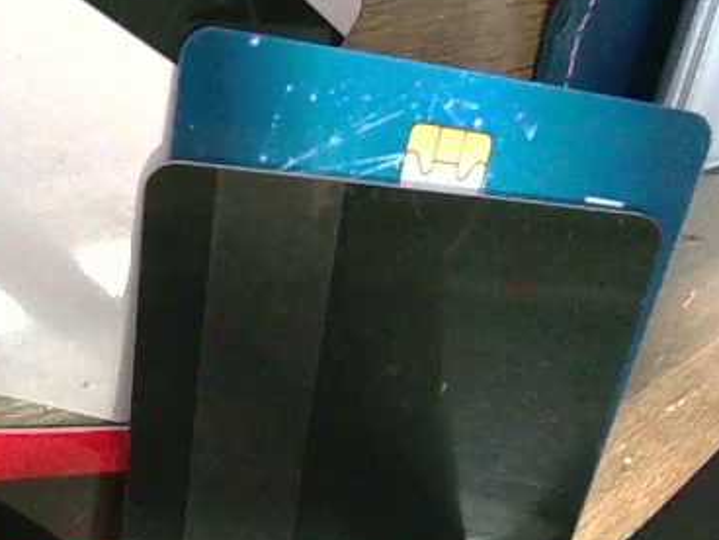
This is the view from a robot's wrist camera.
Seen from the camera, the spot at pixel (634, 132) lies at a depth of 3.2 inches.
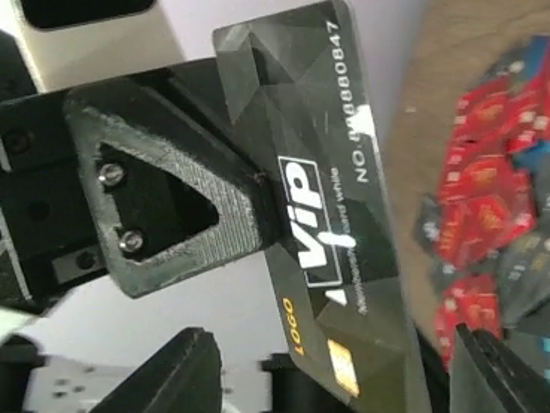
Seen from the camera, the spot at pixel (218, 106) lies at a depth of 6.3 inches.
